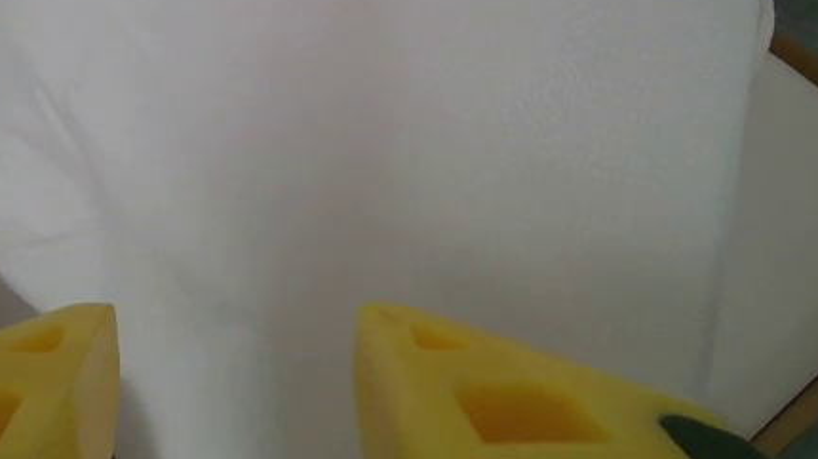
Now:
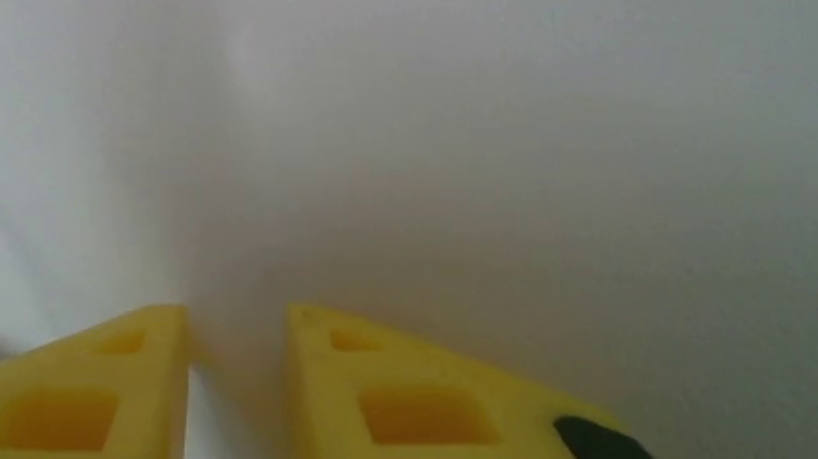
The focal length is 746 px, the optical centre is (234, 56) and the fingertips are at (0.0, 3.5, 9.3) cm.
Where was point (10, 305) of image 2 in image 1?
[83, 278]
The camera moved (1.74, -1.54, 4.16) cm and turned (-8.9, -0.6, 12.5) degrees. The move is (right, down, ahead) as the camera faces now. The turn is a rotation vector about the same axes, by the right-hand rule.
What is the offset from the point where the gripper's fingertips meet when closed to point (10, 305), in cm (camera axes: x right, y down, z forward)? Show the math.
Match in image 1: (83, 278)
Lens distortion: small
Corrected for the turn = (83, 278) rotated by (8.9, 0.6, -12.5) degrees = (134, 182)
Parallax in x = 134 - 10 = 124 px
Pixels from centre = 134 - 234 = -100 px
Depth = (focal length * move right - pixels from centre * move ahead) / parallax = (746 * 1.74 - (-100) * 4.16) / 124 = (1298.04 - (-416)) / 124 = 1714.04 / 124 = 13.8 cm
Right of the camera = (x - centre x) * depth / focal length = (10 - 234) * 13.8 / 746 = -4.1 cm
Down from the camera = (y - centre y) * depth / focal length = (305 - 56) * 13.8 / 746 = 4.6 cm
Offset = (right, down, depth) - fingertips = (-4.1, 4.6, 13.8) - (0.0, 3.5, 9.3) = (-4.1, 1.1, 4.5) cm
Between the fingers? no
